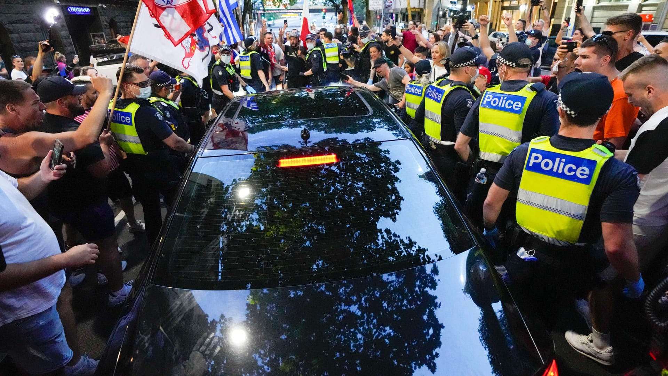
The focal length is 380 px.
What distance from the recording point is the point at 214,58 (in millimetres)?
9859

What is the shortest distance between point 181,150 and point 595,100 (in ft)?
11.2

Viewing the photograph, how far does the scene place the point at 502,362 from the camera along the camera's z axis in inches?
56.7

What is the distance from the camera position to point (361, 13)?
67.4m

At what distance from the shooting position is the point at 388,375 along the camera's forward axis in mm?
1392

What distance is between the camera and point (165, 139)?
11.9ft

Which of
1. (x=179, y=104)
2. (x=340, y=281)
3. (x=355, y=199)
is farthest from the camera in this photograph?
(x=179, y=104)

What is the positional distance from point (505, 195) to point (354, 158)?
3.37 ft

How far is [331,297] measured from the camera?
1.70 metres

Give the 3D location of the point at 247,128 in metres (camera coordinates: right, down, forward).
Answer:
(-0.62, -0.42, 2.67)

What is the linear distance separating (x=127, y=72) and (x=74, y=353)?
246 cm

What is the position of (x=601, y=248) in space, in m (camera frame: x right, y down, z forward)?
(1.73, 0.39, 2.43)

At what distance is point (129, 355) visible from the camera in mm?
1519

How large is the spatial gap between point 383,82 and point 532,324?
542cm

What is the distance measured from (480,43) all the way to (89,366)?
6.74 m

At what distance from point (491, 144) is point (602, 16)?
25965 mm

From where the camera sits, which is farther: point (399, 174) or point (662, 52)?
point (662, 52)

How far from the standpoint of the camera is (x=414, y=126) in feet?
16.3

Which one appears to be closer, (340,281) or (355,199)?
(340,281)

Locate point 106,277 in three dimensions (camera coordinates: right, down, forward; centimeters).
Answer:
(-201, 79, 333)

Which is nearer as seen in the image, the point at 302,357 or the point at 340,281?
the point at 302,357

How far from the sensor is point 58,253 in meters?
2.29

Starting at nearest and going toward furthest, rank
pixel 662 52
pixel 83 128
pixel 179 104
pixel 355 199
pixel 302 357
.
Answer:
pixel 302 357 → pixel 355 199 → pixel 83 128 → pixel 662 52 → pixel 179 104
